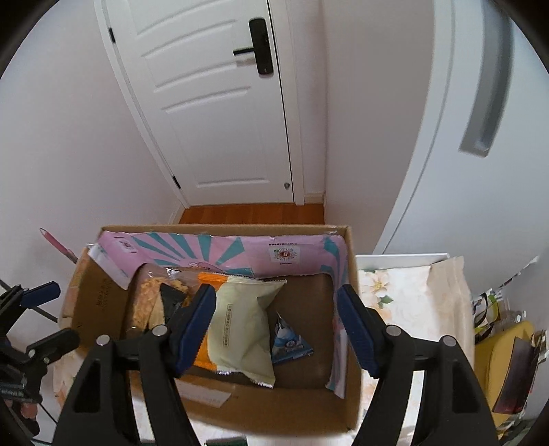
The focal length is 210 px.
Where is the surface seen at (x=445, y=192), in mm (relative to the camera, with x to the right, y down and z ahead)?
(187, -45, 171)

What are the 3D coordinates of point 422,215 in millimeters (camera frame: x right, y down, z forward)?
(175, -22, 205)

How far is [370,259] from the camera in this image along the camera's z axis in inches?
9.12

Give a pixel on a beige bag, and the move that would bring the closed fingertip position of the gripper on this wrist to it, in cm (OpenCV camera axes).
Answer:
[446,295], offset (20.9, 3.9, 5.5)

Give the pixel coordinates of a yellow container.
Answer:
(507, 364)

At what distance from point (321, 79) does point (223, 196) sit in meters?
0.937

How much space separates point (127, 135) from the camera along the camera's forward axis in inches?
32.28

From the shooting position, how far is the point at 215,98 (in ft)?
2.597

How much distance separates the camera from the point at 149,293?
236 millimetres

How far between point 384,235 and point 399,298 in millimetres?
84

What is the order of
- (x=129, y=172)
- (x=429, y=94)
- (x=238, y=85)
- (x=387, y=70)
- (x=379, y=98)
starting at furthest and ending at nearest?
(x=129, y=172), (x=238, y=85), (x=379, y=98), (x=387, y=70), (x=429, y=94)

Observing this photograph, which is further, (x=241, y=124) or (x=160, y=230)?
(x=241, y=124)

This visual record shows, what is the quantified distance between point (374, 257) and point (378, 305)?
0.061m

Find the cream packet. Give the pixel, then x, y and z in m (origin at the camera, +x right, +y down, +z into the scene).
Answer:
[240, 329], at (-0.032, 0.090, 0.183)

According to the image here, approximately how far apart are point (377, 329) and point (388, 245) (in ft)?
0.730

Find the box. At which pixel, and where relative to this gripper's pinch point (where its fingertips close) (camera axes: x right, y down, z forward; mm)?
(291, 411), offset (12, 100, -11)

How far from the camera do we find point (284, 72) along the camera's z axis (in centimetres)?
67.4

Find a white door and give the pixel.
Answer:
(219, 103)

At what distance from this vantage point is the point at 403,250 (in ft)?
0.871

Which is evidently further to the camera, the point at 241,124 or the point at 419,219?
the point at 241,124

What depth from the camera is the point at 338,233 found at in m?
0.174

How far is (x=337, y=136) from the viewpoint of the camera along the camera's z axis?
1.993 ft
